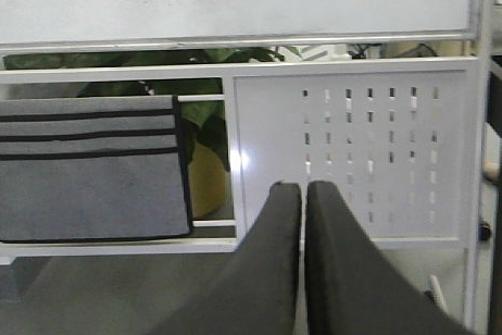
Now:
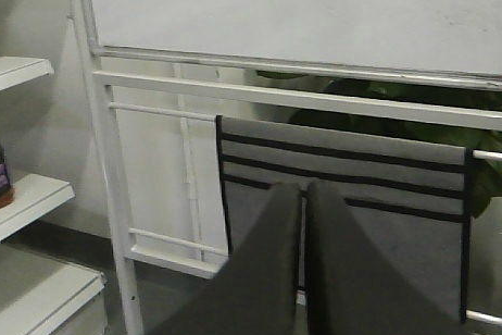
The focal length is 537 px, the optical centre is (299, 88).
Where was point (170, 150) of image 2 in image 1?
out of view
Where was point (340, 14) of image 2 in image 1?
[56, 1]
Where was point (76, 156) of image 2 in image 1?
out of view
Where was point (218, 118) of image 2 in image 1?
out of view
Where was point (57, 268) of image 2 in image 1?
out of view
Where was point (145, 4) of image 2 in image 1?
out of view
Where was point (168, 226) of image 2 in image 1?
out of view
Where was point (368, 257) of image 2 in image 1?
on the gripper
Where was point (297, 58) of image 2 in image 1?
[24, 40]
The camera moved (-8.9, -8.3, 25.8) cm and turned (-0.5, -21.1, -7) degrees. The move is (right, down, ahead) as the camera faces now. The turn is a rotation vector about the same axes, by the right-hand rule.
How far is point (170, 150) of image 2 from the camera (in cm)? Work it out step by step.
In image 1: out of view, so can't triangulate
Depth by eye ≈ 141.7 cm
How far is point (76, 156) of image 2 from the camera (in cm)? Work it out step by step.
In image 1: out of view, so can't triangulate
Depth by eye ≈ 157.3 cm
